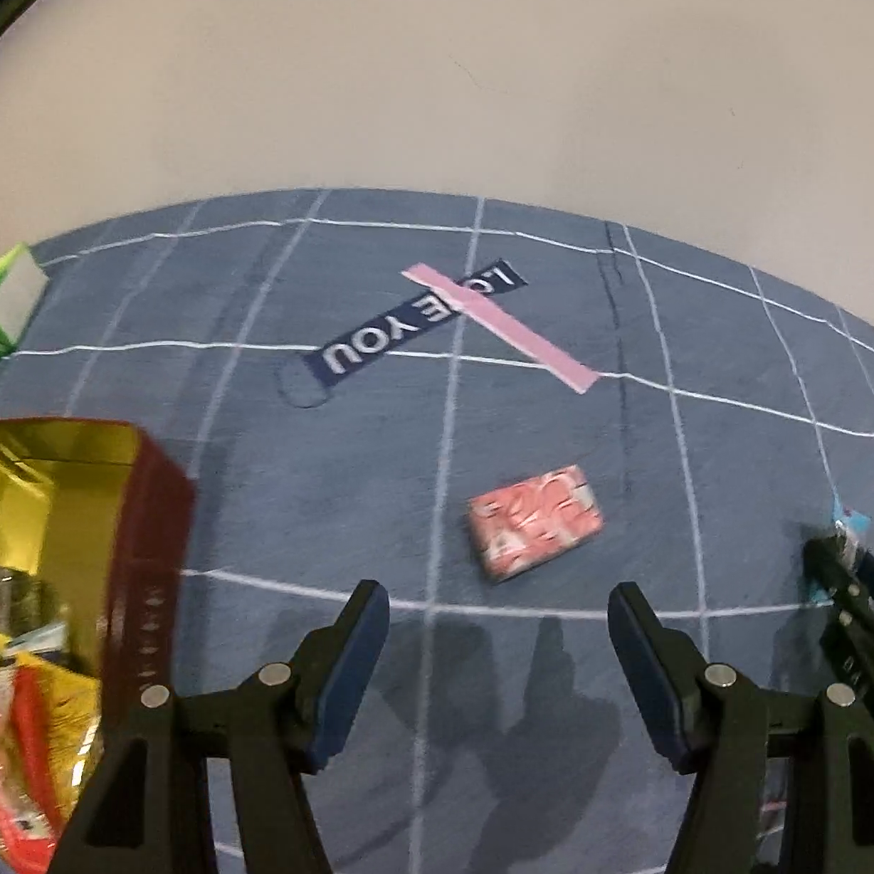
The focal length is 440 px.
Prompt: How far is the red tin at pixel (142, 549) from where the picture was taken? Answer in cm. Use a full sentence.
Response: In camera coordinates, the red tin at pixel (142, 549) has a depth of 12.6 cm.

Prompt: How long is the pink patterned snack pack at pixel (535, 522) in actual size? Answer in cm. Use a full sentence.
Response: The estimate for the length of the pink patterned snack pack at pixel (535, 522) is 5.1 cm.

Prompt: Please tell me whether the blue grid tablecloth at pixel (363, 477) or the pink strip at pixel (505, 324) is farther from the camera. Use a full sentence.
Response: Of the pair the blue grid tablecloth at pixel (363, 477) and the pink strip at pixel (505, 324), the one farther out is the pink strip.

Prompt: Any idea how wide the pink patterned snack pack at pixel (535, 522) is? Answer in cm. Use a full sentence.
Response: The pink patterned snack pack at pixel (535, 522) is approximately 3.2 cm in width.

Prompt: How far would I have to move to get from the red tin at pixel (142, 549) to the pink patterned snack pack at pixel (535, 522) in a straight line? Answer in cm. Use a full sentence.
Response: A string stretched from the red tin at pixel (142, 549) to the pink patterned snack pack at pixel (535, 522) would measure 15.7 cm.

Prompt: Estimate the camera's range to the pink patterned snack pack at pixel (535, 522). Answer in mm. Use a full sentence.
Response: The distance from the camera to the pink patterned snack pack at pixel (535, 522) is 165 mm.

